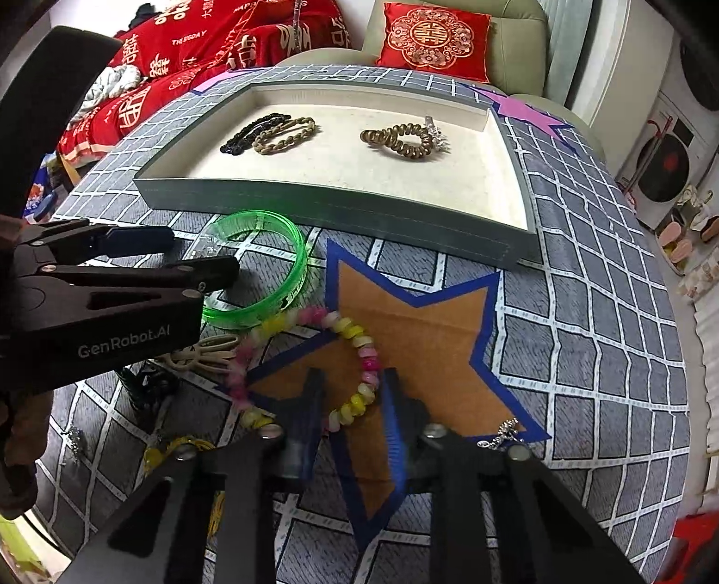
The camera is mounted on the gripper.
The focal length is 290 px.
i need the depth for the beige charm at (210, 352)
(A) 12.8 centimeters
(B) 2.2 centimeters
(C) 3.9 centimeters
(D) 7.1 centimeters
A
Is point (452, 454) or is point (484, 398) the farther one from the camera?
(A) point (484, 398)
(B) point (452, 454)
A
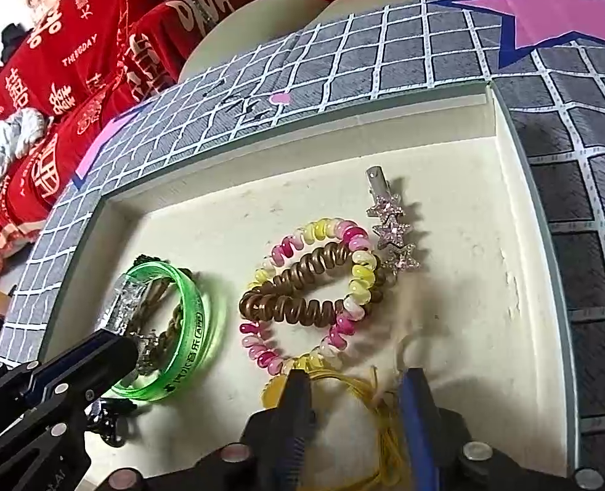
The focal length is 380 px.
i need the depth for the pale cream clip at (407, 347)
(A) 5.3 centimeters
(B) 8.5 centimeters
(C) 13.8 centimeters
C
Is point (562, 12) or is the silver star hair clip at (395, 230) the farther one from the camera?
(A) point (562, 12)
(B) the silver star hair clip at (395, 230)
A
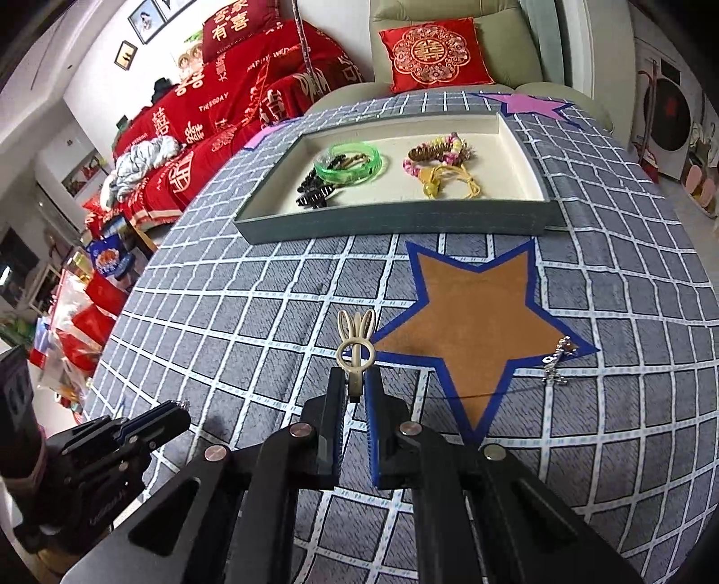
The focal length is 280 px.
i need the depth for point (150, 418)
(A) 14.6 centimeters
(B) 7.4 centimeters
A
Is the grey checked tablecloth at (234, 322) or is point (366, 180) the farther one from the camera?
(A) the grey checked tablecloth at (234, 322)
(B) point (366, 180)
B
